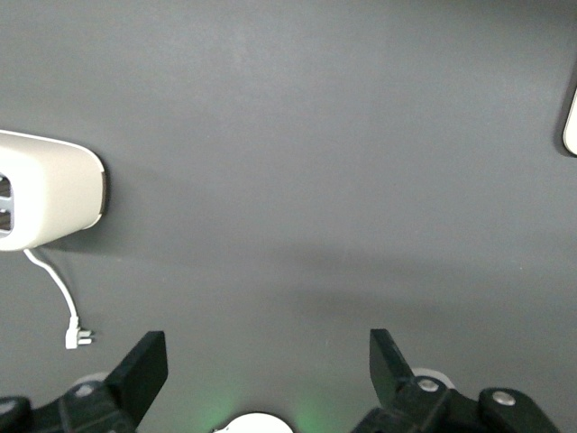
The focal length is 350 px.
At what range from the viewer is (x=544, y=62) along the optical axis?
51.8cm

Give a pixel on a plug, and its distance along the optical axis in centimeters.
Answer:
(71,339), 61.5 centimeters

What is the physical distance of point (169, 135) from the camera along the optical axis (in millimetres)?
553

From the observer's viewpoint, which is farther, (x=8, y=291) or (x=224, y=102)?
(x=8, y=291)

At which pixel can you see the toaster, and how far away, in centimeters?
(50, 190), 43.2 centimeters

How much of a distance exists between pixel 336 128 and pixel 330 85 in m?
0.065

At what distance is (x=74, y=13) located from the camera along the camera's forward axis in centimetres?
51.7

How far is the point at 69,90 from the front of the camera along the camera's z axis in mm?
540

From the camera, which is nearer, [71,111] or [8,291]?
[71,111]

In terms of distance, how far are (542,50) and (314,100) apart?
34.5 cm

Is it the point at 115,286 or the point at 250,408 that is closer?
the point at 115,286

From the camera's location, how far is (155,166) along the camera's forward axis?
56.4 centimetres

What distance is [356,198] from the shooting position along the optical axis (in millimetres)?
568

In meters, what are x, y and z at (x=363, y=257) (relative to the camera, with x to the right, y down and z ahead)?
(0.122, 0.063, 0.590)

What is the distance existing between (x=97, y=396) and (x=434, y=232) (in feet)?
1.833

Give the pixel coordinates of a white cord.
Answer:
[66,293]

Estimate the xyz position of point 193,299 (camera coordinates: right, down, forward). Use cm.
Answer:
(-17.2, 13.8, 61.3)

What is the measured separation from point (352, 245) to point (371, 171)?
126 millimetres

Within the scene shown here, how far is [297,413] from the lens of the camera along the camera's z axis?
65.9 cm

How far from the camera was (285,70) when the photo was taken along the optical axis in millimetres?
528
